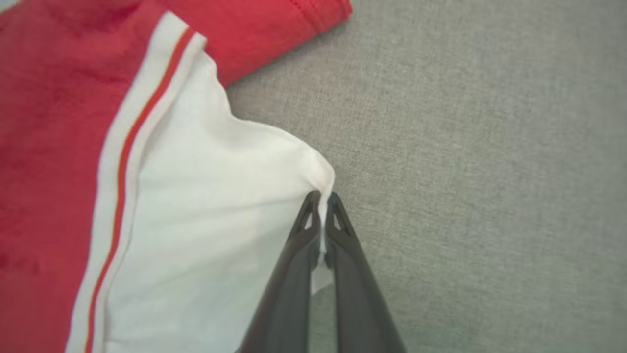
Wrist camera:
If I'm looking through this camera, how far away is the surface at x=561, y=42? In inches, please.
6 inches
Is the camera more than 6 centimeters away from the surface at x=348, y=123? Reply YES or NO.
YES
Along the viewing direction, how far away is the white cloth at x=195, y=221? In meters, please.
0.11 meters
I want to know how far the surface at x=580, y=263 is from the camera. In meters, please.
0.12 meters
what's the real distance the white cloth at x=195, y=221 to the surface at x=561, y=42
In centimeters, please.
24 centimeters
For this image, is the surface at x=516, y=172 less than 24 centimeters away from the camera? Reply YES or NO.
YES
